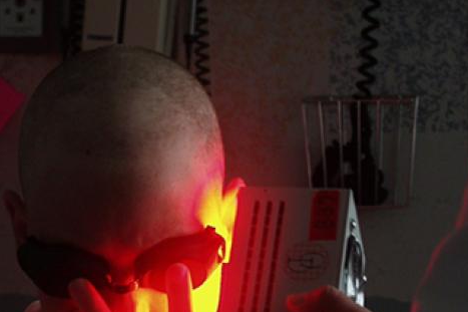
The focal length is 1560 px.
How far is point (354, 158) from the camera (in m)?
1.71
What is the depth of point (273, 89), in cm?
176.3
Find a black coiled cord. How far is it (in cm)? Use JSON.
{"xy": [358, 148], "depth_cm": 170.7}
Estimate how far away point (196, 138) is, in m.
1.28
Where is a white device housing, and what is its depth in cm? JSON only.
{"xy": [283, 270], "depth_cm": 114.2}
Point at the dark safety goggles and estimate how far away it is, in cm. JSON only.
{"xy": [97, 269], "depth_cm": 121.6}
